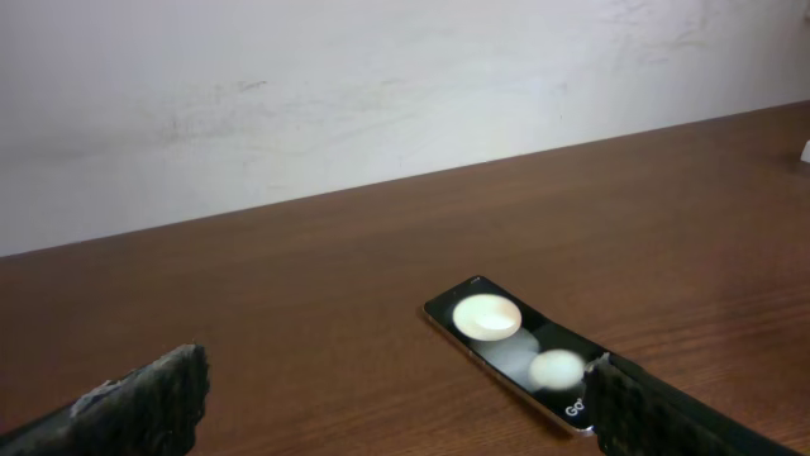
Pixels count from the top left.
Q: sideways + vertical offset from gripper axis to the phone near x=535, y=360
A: Right 94 mm, down 143 mm
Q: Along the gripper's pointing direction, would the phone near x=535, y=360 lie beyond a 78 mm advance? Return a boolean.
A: True
